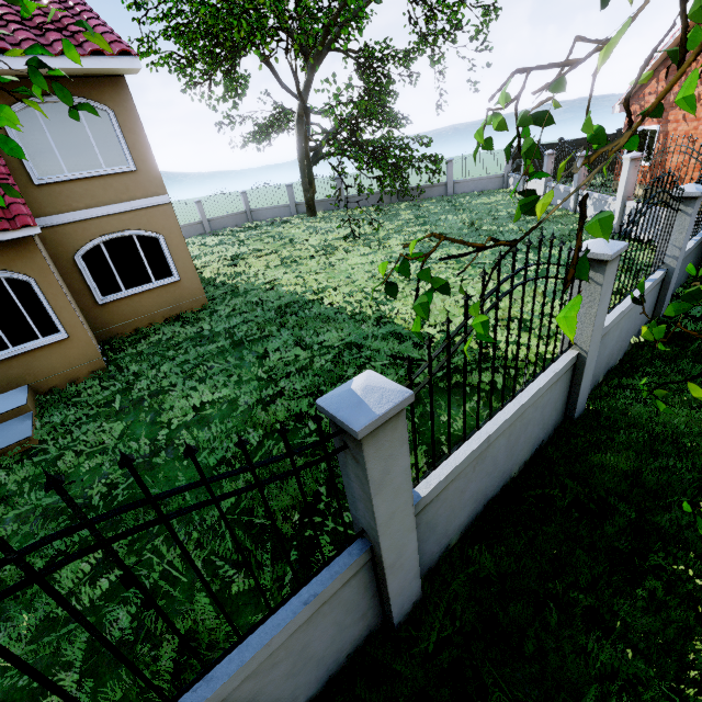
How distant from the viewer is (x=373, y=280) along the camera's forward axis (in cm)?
1141

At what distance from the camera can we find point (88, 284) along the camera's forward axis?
30.7ft

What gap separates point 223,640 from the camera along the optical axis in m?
3.48

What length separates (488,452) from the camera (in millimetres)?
3744

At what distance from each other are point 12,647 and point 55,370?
6.00 m

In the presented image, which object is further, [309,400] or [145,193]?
[145,193]

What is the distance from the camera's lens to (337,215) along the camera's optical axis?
23.6 metres

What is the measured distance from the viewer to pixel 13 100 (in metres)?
7.58

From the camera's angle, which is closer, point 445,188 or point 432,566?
point 432,566

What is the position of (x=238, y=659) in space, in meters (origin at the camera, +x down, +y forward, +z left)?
(1.97, 2.24, 0.72)

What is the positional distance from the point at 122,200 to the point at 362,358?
7.78 metres

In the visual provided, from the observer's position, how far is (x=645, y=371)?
593cm

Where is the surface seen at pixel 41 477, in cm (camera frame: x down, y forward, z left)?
(199, 552, 487)

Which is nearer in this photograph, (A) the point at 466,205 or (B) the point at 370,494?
(B) the point at 370,494

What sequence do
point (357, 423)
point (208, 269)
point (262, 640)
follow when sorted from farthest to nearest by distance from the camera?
1. point (208, 269)
2. point (262, 640)
3. point (357, 423)

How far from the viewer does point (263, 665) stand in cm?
238

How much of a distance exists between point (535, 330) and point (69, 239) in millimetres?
11221

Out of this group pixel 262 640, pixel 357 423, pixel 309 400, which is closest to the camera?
pixel 357 423

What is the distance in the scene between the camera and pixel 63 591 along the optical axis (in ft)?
12.4

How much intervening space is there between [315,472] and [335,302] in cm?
620

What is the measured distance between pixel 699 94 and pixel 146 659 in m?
19.4

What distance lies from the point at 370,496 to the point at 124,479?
14.7ft

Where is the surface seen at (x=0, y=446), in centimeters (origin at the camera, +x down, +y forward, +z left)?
(165, 602, 601)
